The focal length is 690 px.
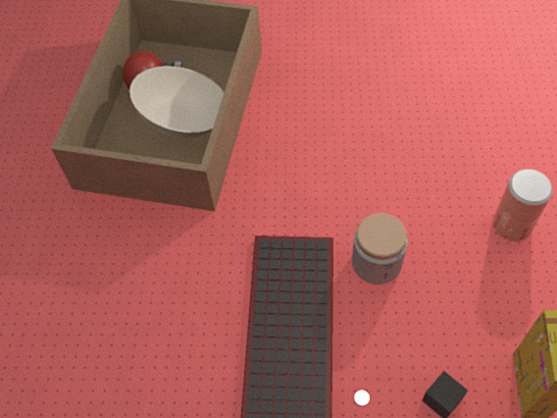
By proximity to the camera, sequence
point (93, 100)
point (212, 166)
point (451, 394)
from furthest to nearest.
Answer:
point (93, 100) > point (212, 166) > point (451, 394)

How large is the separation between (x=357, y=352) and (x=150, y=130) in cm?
56.0

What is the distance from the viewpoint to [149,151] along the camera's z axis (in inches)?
49.67

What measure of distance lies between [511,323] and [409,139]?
0.378 meters

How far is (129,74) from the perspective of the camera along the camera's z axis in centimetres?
127.4

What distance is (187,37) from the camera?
54.23 inches

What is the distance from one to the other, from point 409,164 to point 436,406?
43.7 cm

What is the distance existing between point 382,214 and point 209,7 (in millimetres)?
536

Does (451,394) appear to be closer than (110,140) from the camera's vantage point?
Yes

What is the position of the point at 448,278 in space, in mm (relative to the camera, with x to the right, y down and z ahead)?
(273, 111, 1109)

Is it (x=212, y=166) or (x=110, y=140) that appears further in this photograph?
(x=110, y=140)

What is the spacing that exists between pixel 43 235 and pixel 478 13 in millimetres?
957

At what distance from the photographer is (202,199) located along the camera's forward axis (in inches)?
45.92

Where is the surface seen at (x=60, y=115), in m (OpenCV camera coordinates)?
(-0.413, -0.178, 1.319)

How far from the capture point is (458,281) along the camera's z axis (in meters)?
1.105

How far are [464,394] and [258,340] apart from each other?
0.307m

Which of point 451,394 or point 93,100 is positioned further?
point 93,100

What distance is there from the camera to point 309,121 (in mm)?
1288

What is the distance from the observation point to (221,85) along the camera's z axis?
133.9 cm

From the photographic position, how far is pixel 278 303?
1.082m

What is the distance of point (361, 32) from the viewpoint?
1.404m

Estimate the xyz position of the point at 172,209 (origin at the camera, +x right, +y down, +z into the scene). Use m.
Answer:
(-0.183, 0.001, 1.198)

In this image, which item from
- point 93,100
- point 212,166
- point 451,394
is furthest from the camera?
point 93,100
